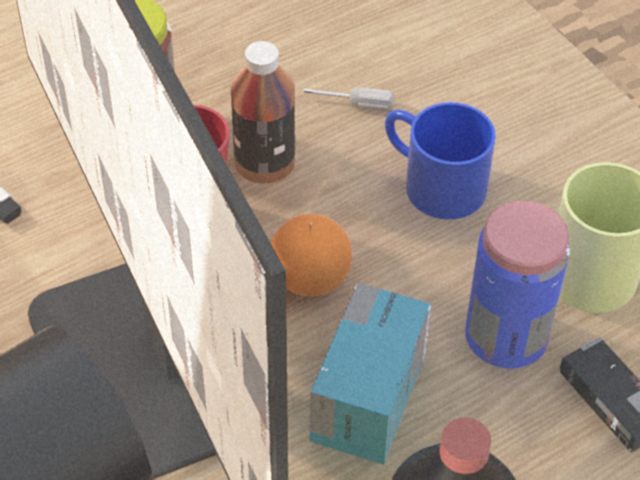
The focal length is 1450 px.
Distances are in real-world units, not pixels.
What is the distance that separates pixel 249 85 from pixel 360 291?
230 millimetres

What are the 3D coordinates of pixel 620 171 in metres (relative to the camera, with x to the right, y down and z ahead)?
(0.267, -0.061, 1.285)

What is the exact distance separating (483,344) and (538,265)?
12.4 cm

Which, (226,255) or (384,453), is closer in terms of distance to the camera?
(226,255)

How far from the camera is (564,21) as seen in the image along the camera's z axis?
8.857 feet

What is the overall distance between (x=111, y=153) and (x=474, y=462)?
381 millimetres

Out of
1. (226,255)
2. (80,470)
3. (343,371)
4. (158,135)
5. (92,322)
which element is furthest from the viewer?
(92,322)

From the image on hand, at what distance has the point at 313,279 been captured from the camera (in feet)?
4.20

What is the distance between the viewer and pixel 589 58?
2.64 metres

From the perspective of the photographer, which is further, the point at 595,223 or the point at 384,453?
the point at 595,223

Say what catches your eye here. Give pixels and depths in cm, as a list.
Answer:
- monitor [165, 249]: 99.7 cm
- jar [516, 284]: 117.7 cm

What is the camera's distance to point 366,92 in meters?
1.46

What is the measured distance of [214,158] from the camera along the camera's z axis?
0.79m

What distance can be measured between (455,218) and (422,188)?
4.7 cm

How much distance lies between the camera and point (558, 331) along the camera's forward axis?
1.30 m

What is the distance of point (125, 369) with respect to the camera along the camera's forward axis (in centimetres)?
126.1

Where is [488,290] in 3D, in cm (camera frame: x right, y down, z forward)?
(14.0, 4.2, 120.3)

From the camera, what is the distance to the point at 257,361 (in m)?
0.83
